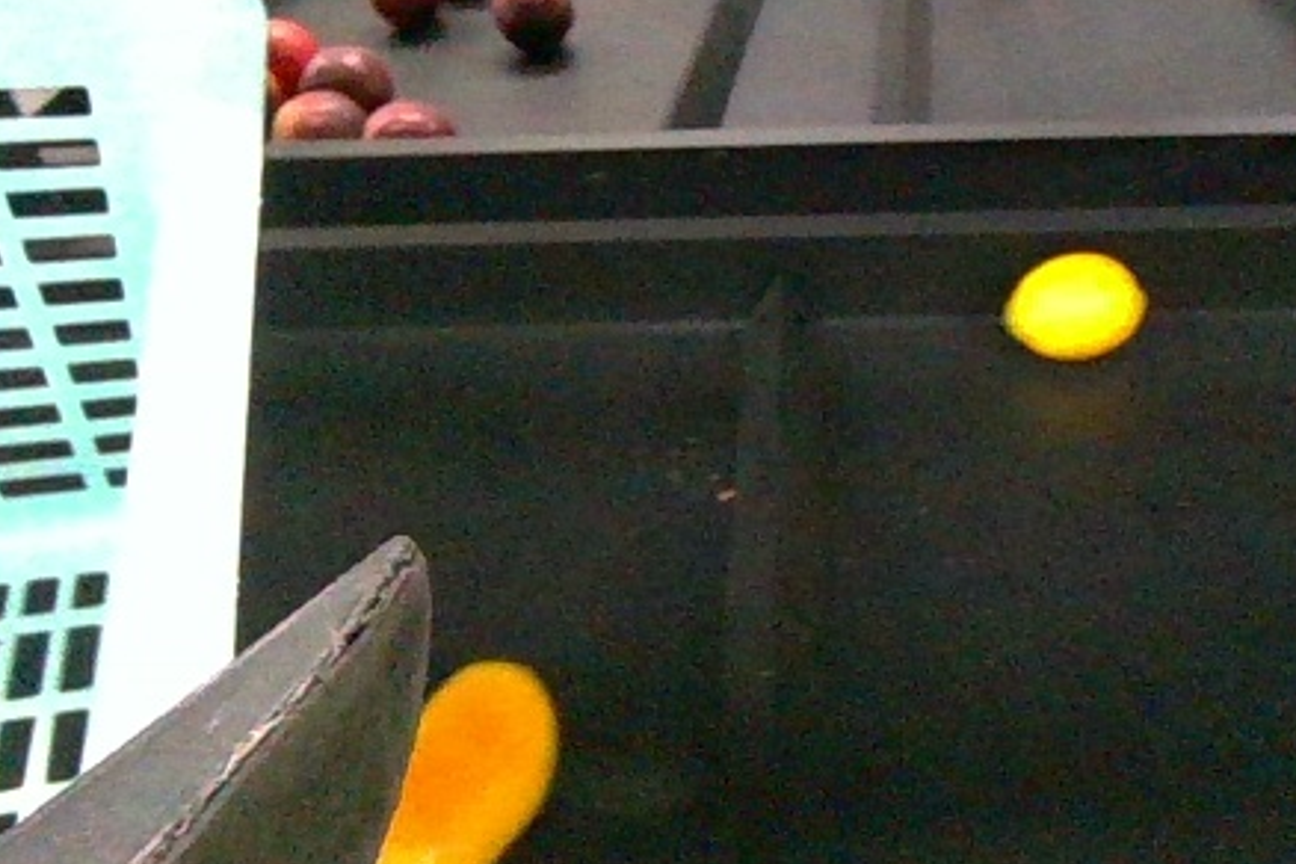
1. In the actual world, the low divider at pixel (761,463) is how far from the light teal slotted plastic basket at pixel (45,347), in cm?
around 40.0 centimeters
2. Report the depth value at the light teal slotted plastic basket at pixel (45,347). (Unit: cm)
around 34.5 centimeters
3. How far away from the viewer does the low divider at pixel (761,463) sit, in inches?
around 27.0 inches
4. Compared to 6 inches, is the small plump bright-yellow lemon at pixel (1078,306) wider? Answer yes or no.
no
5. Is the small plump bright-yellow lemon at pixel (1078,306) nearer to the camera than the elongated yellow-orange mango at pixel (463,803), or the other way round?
the elongated yellow-orange mango
